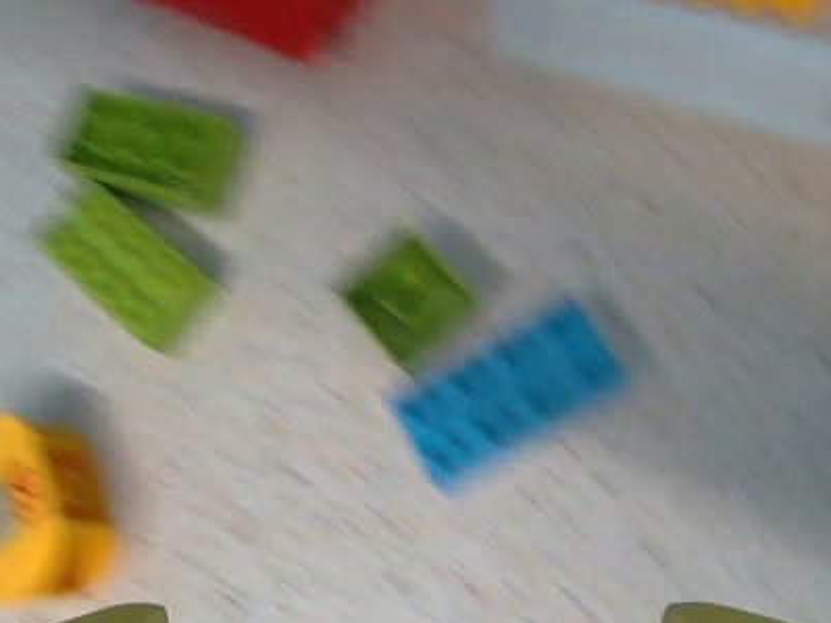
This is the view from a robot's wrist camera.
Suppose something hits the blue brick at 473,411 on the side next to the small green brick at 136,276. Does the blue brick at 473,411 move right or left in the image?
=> right
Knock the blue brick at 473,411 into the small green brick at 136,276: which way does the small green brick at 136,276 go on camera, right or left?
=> left
